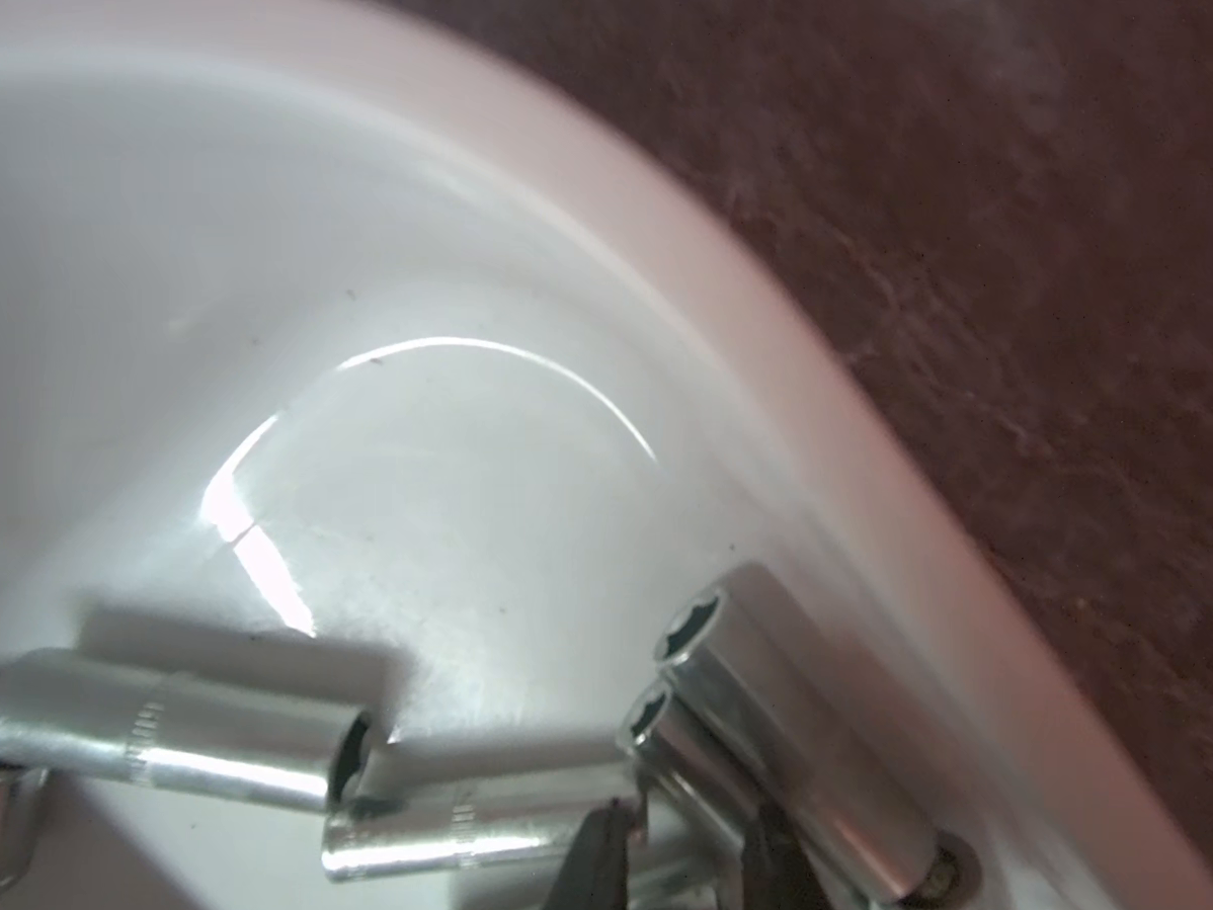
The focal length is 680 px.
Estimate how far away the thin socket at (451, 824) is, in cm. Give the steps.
True size ≈ 4.8 cm
Opposite edges: (323, 838), (645, 804)
Apparent size = √((645 − 323)² + (838 − 804)²) = 324 px
Distance = focal length × true size ÷ apparent size = 680 × 4.8 ÷ 324 = 10.1 cm
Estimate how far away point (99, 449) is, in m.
0.094
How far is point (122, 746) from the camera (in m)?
0.093
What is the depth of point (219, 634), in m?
0.104
